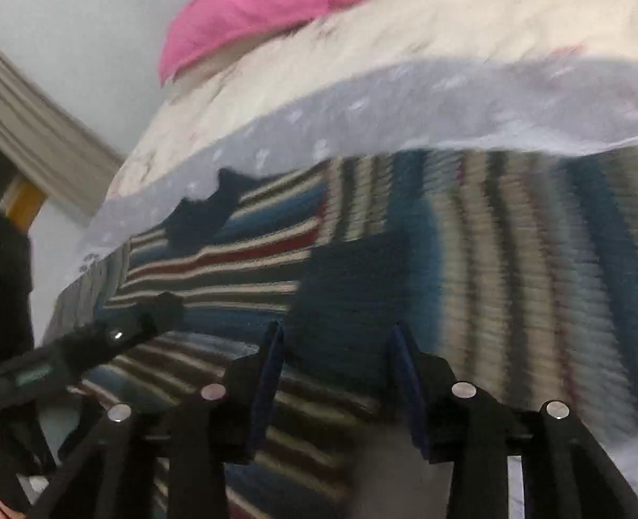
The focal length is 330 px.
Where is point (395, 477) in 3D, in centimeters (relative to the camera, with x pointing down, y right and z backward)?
(11.4, 3.8, -13.8)

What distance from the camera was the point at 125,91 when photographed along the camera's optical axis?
51.60 inches

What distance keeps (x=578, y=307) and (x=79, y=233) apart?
1652mm

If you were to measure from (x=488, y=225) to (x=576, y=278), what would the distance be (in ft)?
0.19

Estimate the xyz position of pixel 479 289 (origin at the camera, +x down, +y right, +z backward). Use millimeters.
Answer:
(16, 82, -153)

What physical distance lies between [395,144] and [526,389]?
0.652 ft

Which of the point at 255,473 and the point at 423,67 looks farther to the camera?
the point at 423,67

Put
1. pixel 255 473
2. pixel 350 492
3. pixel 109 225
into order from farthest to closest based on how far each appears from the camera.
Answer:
pixel 109 225 > pixel 255 473 > pixel 350 492

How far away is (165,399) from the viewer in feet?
0.89

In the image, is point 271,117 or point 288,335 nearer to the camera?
point 288,335

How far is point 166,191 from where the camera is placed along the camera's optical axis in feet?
1.78

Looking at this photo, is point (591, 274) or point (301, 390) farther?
point (301, 390)

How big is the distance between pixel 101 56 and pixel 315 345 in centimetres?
184.0

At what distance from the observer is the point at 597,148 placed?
0.15 metres

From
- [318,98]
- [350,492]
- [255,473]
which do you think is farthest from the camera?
[318,98]

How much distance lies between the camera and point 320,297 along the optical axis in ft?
0.71

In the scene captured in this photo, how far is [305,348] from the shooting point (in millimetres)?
203

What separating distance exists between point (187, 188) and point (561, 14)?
0.62m

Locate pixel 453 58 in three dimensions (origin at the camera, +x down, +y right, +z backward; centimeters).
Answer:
(-20.5, 13.6, -26.6)

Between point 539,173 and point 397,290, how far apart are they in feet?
0.37

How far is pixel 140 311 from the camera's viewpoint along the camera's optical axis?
0.14 metres

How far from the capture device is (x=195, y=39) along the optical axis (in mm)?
727

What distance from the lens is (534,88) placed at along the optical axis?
204 mm
